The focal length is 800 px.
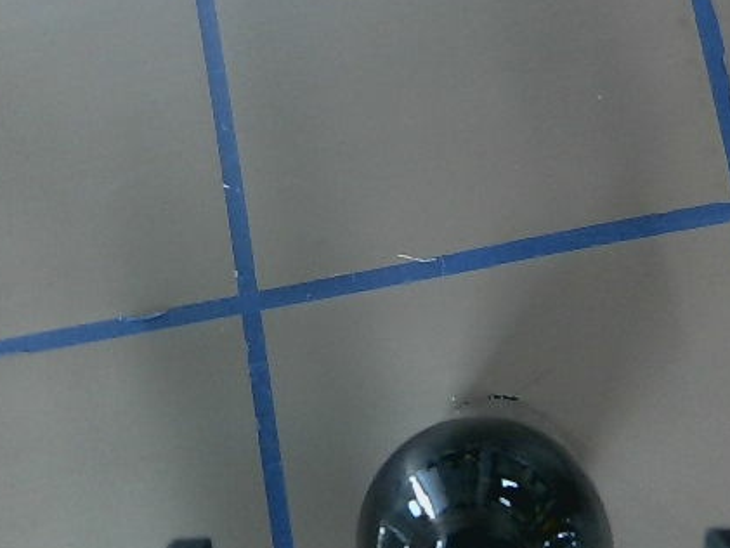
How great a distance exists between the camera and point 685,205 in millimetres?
364

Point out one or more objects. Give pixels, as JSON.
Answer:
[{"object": "bottle", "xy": [488, 533]}]

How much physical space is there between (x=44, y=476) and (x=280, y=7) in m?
0.27

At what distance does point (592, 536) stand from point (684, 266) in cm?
18.2

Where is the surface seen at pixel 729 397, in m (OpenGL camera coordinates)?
(0.164, -0.056, -0.355)

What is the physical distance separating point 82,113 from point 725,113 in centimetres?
32.4

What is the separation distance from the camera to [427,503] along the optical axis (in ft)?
0.71

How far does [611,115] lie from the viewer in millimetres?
374

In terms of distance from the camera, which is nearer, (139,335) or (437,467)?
(437,467)

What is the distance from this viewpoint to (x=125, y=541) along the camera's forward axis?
0.41 metres

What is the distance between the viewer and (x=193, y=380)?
1.333 ft

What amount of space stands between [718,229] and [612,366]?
7.9 cm

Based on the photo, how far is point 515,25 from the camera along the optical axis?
38.6 centimetres

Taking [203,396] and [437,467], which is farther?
[203,396]

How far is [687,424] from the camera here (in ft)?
1.17

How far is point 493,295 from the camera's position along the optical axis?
379 millimetres

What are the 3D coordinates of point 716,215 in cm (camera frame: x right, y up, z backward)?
(16.2, 2.7, -36.1)

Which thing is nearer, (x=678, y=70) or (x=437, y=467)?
(x=437, y=467)
